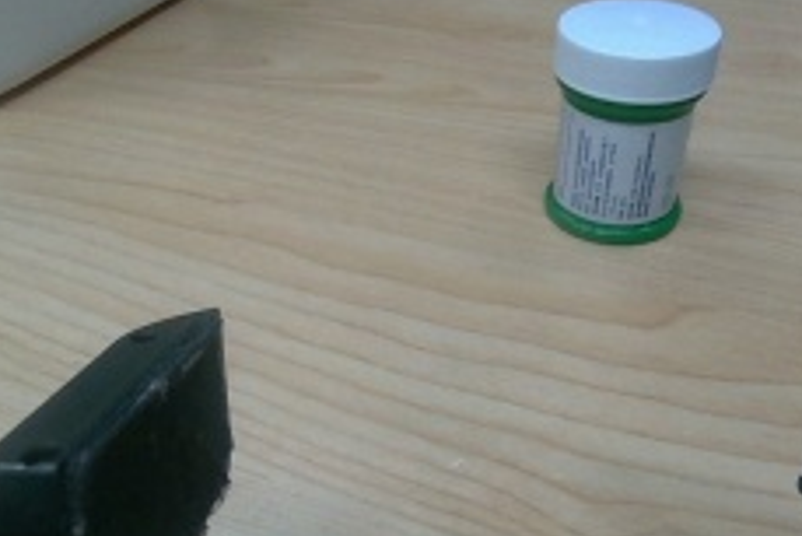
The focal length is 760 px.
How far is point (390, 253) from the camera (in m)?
0.209
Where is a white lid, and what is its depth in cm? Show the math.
Pixel: (639, 43)
Endpoints: (560, 44), (717, 57)
Apparent span = √((717 - 560)² + (57 - 44)²) = 158 px
True span ≈ 3.7 cm
Depth = focal length × true span / apparent span = 760 × 3.7 / 158 = 17.8 cm
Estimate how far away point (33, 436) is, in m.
0.067
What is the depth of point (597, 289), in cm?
19.7
